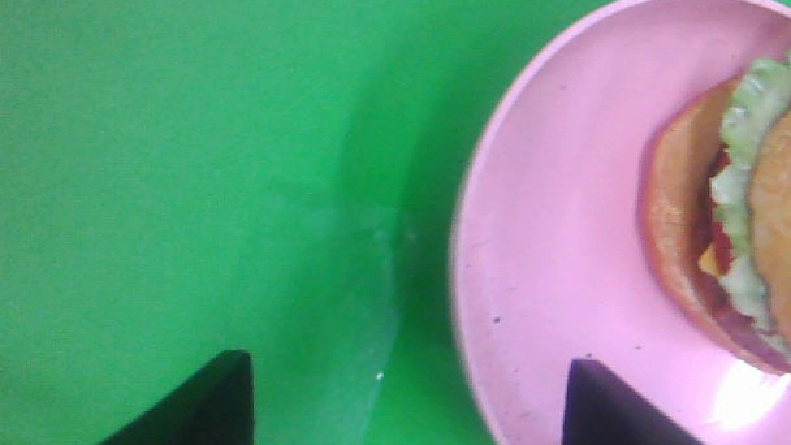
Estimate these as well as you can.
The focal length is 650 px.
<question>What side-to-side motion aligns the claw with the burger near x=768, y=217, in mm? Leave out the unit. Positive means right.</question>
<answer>110</answer>
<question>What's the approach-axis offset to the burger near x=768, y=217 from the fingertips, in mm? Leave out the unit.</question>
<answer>87</answer>
